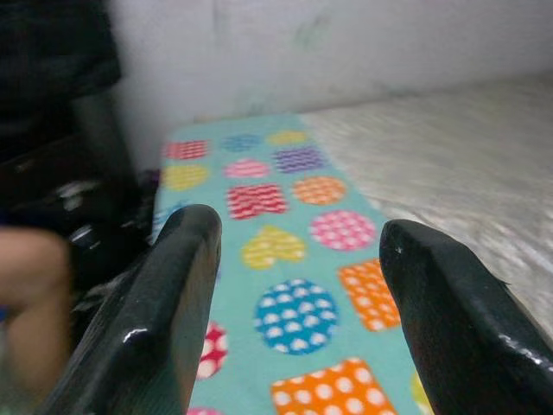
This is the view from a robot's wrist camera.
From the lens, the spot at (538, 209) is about 0.729 m away.
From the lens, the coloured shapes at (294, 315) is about 0.550 m away.
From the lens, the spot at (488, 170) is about 0.875 m away.
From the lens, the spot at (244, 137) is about 1.141 m away.
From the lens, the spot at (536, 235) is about 0.663 m away.
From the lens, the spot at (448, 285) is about 0.066 m away.
